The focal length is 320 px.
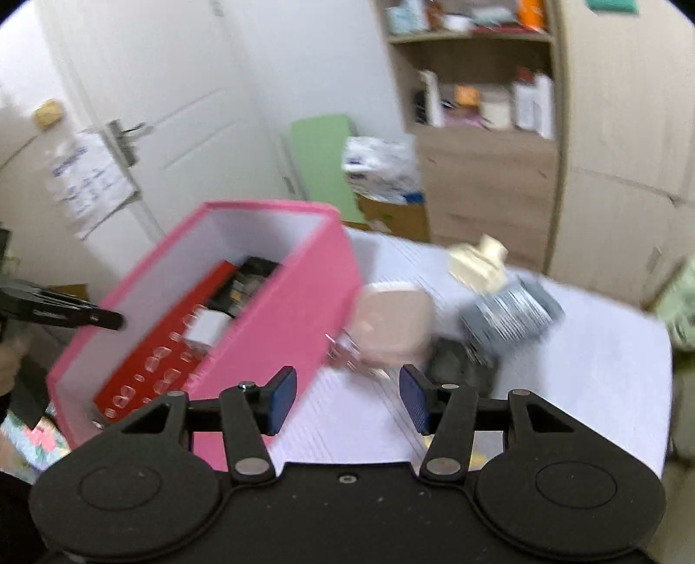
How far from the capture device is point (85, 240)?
88.1 centimetres

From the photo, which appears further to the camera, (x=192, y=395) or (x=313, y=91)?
(x=313, y=91)

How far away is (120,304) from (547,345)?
439mm

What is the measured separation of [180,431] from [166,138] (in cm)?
137.2

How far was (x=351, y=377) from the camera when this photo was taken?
284 mm

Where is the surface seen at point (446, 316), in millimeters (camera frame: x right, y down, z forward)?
(97, 16, 301)

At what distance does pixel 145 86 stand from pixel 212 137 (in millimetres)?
413

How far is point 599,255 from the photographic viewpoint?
79.0 cm

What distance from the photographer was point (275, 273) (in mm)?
369

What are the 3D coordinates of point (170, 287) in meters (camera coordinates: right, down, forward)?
(-0.213, -0.015, 0.353)

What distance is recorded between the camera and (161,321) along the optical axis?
1.138ft

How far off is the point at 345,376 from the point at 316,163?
150.0 cm

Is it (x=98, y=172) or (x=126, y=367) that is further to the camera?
(x=98, y=172)

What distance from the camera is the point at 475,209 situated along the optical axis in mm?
994

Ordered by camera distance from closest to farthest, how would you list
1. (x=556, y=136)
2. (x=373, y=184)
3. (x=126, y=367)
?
(x=126, y=367), (x=556, y=136), (x=373, y=184)

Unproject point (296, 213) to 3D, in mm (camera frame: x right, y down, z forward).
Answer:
(-47, -82, 299)

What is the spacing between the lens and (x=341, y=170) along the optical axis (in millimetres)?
1509

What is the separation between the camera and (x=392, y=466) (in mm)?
58

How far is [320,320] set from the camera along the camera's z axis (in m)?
0.28

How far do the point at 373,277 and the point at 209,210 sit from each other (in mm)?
224

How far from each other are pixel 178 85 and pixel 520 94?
1.27 m

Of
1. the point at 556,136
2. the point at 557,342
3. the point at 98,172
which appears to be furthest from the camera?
the point at 98,172
